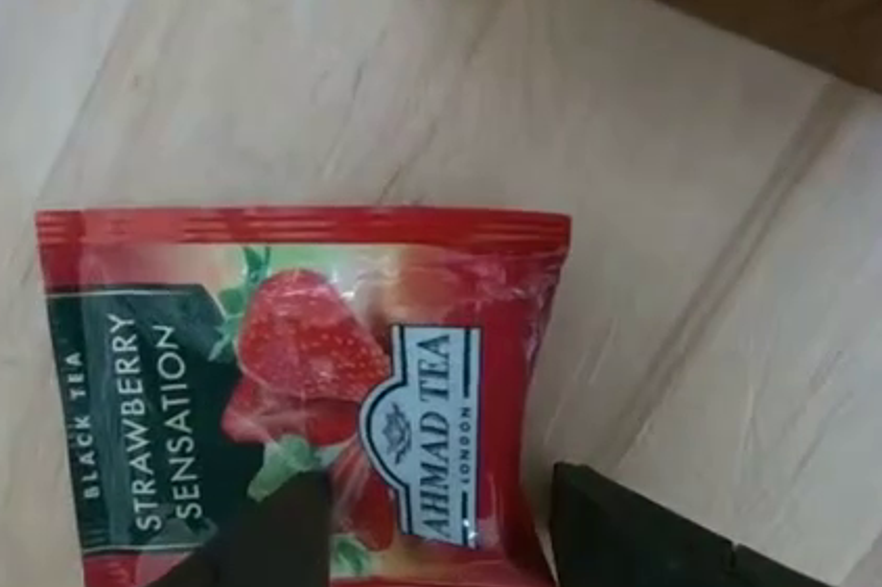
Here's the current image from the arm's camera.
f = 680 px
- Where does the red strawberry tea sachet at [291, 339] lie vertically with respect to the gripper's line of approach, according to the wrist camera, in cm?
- up: 3 centimetres
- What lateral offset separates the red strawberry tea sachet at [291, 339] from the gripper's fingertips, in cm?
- left: 2 centimetres
